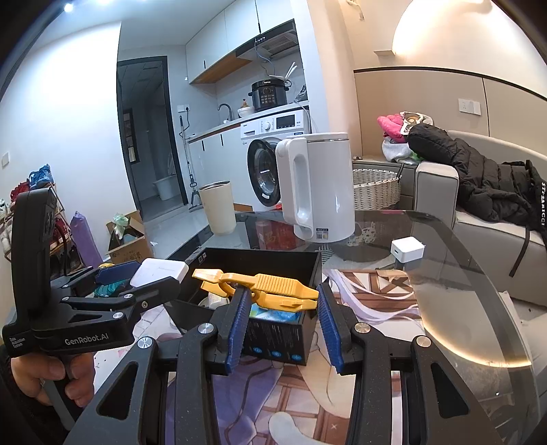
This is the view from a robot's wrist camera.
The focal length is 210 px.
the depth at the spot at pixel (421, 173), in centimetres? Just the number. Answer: 65.4
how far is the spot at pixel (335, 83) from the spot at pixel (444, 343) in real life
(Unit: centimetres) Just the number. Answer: 138.7
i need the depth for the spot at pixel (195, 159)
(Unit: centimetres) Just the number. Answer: 222.8
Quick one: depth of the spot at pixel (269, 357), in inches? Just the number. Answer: 7.8
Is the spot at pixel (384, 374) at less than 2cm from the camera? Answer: No.
